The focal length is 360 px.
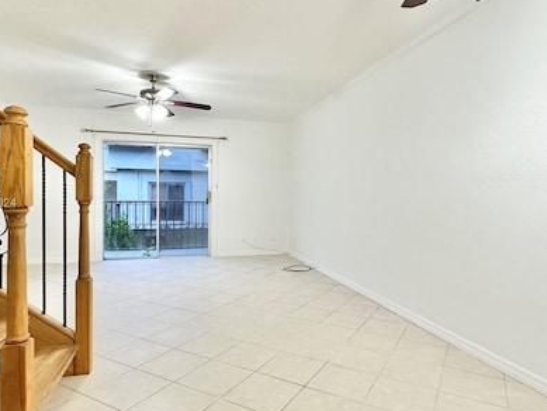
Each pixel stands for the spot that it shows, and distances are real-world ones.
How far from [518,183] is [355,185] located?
77.7 inches

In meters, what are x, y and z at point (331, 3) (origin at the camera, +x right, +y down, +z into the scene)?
(0.38, -1.34, 2.37)

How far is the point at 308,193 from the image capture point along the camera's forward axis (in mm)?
5346

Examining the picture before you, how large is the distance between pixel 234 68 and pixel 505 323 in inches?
122

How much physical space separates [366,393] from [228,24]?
8.55 feet

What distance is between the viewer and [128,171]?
6.85m

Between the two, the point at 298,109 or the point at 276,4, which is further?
the point at 298,109

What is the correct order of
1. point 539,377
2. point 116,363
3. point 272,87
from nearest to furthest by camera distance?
1. point 539,377
2. point 116,363
3. point 272,87

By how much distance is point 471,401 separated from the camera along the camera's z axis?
1.83m

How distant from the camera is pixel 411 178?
3.00 metres

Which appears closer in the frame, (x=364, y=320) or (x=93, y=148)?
(x=364, y=320)

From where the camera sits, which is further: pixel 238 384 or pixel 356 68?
pixel 356 68

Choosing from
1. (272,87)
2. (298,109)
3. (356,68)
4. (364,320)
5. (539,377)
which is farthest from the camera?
(298,109)

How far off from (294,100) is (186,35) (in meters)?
2.17

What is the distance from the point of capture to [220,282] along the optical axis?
438 cm

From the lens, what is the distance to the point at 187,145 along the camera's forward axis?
601 cm

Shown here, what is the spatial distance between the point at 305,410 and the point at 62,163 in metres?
1.88

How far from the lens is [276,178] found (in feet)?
20.7

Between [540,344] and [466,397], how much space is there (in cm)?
51

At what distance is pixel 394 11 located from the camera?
2.47 m

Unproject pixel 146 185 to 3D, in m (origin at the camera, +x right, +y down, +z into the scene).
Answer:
(-2.43, -0.40, 7.07)

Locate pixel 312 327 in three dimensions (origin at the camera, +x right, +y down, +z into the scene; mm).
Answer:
(318, 965, 2870)

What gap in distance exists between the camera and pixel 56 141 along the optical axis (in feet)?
17.5
